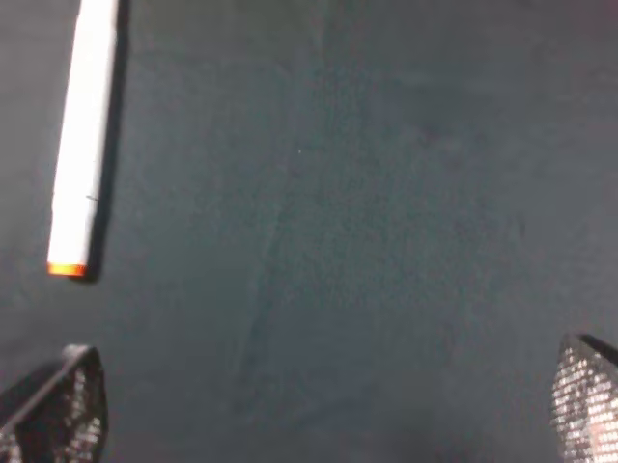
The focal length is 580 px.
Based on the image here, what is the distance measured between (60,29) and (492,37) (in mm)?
225

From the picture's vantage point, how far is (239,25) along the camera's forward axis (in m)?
0.306

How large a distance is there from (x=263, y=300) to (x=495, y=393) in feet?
0.378

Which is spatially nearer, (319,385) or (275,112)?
(319,385)

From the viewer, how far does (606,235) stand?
27.8 cm

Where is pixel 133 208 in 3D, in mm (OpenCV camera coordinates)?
(-86, -13, 289)

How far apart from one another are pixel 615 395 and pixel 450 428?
173 millimetres

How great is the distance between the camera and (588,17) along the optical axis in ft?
0.983

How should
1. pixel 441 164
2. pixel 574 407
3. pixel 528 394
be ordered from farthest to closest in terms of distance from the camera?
pixel 441 164
pixel 528 394
pixel 574 407

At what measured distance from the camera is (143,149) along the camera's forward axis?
295 mm

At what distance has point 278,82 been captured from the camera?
0.299 metres

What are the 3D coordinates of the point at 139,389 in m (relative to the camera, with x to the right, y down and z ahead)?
(-0.078, 0.072, 0.273)

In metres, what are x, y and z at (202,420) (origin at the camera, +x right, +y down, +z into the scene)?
(-0.048, 0.085, 0.270)

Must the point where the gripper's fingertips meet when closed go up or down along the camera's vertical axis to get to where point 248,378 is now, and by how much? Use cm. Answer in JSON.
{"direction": "down", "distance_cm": 3.7}

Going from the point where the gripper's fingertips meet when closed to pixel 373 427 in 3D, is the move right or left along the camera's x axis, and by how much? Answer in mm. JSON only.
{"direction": "right", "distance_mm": 26}

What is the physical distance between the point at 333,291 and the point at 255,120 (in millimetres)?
96

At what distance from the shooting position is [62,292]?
28.3cm

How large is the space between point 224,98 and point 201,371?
0.136 meters

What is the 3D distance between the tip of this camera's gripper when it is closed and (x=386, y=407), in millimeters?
159

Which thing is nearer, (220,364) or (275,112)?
(220,364)

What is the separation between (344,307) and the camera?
27.7 cm

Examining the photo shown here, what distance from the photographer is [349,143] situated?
0.292 meters

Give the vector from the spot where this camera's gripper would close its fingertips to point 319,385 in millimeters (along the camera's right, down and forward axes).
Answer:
(1, 39, 151)

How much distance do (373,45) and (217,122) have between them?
0.089 m

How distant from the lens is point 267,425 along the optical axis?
268mm

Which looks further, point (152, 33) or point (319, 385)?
point (152, 33)

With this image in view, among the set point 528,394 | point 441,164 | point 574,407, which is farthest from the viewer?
point 441,164
